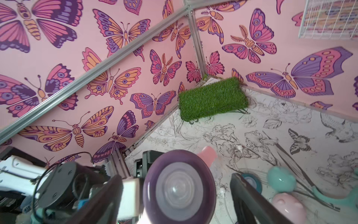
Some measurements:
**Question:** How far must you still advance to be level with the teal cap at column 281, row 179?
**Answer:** 17.6cm

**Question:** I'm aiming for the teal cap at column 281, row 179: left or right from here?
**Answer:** right

